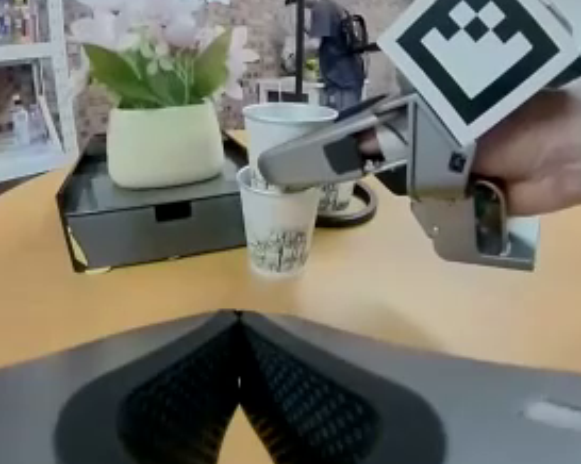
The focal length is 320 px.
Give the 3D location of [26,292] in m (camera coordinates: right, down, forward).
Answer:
(-0.225, 0.065, 0.230)

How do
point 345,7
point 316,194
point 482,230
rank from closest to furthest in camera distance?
point 482,230 < point 316,194 < point 345,7

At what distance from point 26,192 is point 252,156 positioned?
0.415 meters

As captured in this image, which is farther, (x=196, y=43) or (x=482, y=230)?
(x=196, y=43)

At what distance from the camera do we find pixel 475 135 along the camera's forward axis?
0.431 feet

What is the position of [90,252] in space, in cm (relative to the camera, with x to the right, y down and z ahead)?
(-17.4, 2.5, 25.5)

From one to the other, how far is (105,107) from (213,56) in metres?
1.658

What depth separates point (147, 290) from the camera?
0.258 metres

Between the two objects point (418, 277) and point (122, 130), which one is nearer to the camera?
point (122, 130)

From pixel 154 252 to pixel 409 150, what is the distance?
0.234 metres

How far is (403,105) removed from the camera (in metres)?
0.146

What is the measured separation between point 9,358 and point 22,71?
5.538 feet

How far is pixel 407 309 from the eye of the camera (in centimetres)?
26.1

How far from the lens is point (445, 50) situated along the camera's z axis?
12.1 cm

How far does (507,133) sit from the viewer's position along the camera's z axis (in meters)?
0.144

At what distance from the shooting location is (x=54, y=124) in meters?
1.348

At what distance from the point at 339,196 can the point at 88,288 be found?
27.8 centimetres

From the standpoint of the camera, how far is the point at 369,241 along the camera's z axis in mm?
348

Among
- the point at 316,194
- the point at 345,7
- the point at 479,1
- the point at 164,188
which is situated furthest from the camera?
the point at 345,7

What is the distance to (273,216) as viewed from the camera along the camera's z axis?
247 millimetres

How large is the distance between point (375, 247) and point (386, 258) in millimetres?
21

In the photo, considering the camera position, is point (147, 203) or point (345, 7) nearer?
point (147, 203)

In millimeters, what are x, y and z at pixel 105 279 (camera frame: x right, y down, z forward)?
(-162, 49, 262)
